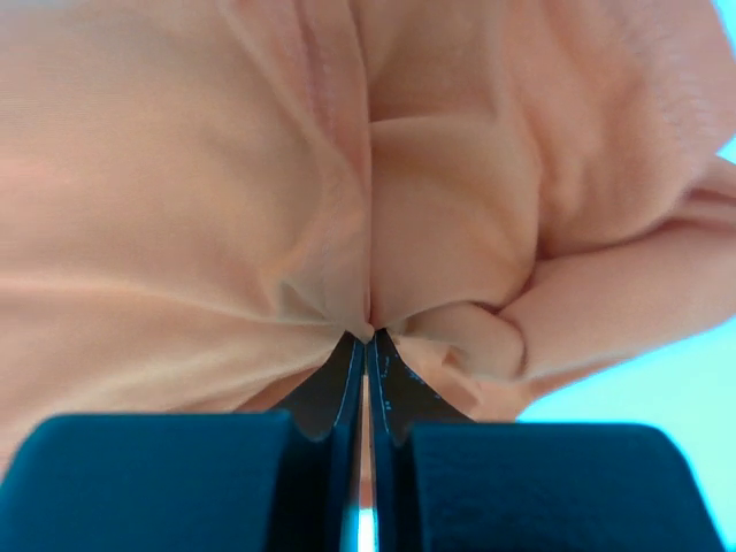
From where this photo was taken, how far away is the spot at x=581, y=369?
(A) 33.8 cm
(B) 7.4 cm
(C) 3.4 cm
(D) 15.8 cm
D

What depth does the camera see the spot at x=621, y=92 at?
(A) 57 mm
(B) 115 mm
B

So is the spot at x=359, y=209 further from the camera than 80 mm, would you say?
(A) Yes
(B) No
A

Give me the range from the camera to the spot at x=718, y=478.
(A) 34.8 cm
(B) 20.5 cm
B

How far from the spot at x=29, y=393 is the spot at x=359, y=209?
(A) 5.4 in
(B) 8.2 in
A

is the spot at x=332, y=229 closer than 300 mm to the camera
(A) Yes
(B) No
A

